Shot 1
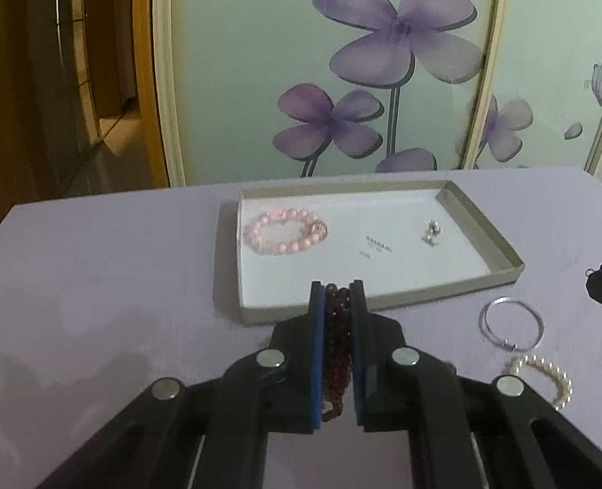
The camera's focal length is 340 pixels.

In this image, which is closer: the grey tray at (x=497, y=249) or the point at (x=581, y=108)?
grey tray at (x=497, y=249)
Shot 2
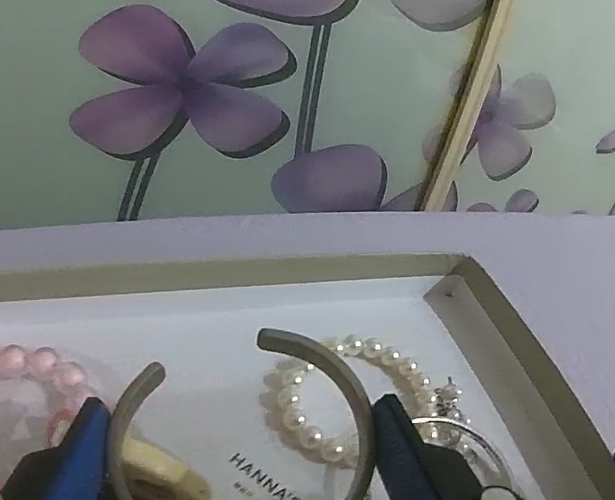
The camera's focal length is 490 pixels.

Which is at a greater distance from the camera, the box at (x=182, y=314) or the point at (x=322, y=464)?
box at (x=182, y=314)
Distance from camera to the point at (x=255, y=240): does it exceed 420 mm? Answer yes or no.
no
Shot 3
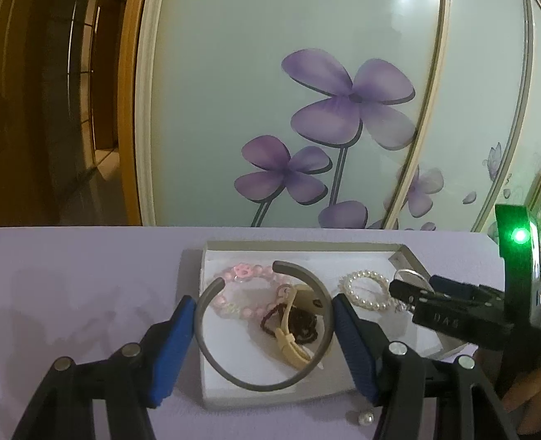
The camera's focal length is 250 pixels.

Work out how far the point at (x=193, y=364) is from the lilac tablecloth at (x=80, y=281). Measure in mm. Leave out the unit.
169
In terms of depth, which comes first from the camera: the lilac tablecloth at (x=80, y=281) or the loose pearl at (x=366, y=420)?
loose pearl
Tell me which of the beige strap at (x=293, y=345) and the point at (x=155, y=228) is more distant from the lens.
point at (x=155, y=228)
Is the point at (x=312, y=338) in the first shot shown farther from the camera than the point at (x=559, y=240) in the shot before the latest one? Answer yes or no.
no
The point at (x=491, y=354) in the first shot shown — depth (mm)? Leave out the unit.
262
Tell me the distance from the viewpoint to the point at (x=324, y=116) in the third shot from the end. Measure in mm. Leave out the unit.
770
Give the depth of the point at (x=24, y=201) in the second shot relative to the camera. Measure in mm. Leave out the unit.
553
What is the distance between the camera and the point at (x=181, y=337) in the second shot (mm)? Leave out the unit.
200
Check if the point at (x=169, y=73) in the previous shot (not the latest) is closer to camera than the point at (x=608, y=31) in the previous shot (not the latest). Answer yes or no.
yes
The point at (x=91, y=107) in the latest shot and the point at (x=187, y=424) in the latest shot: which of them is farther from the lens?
point at (x=91, y=107) in the latest shot
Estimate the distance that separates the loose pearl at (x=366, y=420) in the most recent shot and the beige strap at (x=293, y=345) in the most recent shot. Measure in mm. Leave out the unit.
98
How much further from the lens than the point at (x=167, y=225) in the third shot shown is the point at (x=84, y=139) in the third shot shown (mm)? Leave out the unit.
1188
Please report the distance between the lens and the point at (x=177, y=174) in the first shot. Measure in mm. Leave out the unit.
782
